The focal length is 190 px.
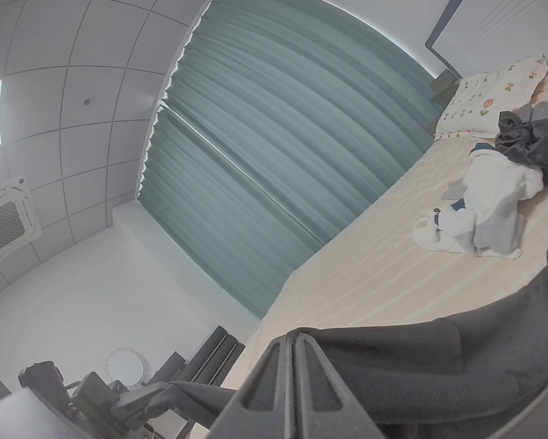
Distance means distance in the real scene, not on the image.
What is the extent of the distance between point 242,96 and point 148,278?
260.0cm

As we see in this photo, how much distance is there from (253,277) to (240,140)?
162.5cm

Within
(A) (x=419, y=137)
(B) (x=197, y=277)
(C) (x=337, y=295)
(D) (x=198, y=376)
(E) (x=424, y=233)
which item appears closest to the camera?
(E) (x=424, y=233)

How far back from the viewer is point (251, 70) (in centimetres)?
152.4

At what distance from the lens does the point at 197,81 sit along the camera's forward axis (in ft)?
5.779

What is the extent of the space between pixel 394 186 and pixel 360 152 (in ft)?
1.611

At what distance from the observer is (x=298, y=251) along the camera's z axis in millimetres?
1985

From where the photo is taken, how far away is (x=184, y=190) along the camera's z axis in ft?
7.735

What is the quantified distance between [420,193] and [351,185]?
0.895 meters

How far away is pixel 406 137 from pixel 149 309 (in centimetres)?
338.4

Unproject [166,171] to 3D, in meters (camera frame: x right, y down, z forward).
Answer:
(-1.435, -0.663, 2.376)

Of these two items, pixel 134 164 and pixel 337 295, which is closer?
pixel 337 295

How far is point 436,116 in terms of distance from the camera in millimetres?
1097

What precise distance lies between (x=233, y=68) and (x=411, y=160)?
5.863 ft

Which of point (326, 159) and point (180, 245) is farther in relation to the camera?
point (180, 245)

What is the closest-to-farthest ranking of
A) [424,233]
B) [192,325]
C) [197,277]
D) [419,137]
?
[424,233] → [419,137] → [192,325] → [197,277]

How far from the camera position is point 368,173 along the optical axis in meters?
1.461

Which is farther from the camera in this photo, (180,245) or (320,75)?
(180,245)

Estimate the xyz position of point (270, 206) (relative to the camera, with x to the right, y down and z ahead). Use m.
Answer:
(-0.033, -0.131, 1.940)

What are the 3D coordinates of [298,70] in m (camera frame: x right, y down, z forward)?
(0.185, -1.255, 1.384)

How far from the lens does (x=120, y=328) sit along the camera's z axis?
5.900 feet

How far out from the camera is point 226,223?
225.1 cm

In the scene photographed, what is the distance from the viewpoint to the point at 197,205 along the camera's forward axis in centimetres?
235.5
